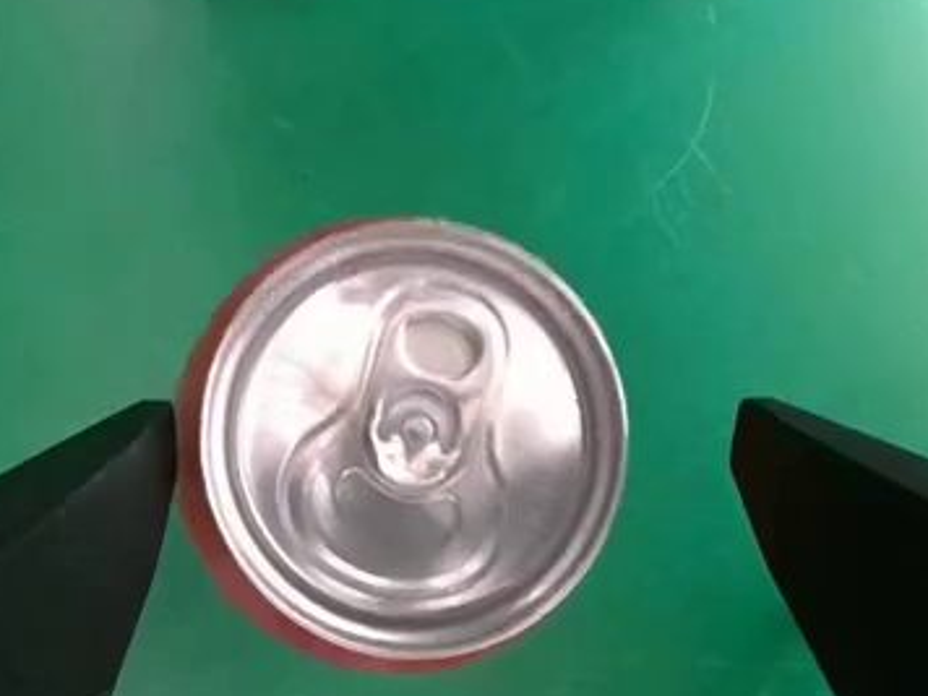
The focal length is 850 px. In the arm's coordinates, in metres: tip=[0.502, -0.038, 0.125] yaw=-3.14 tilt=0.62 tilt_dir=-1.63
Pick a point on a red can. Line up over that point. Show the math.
Red can: pixel (413, 436)
Spot straight below the gripper: (475, 443)
Error right in the image ~ -0.008 m
Error up in the image ~ 0.000 m
Image right, in the arm's axes = (cos(yaw), sin(yaw)) = (cos(-3.14), sin(-3.14)) = (-1.000, -0.002)
Image up, in the arm's axes = (-sin(yaw), cos(yaw)) = (0.002, -1.000)
Move = error right * image right + error up * image up = -0.008 * (-1.000, -0.002) + 0.000 * (0.002, -1.000) = (0.008, 0.000) m
New position = tip + move = (0.502, -0.038) + (0.008, 0.000) = (0.510, -0.038) m
Distance to move = sqrt(0.008**2 + 0.000**2) = 0.008 m
Lined up to begin with (within 0.02 m)? 0.008 < 0.02, so yes
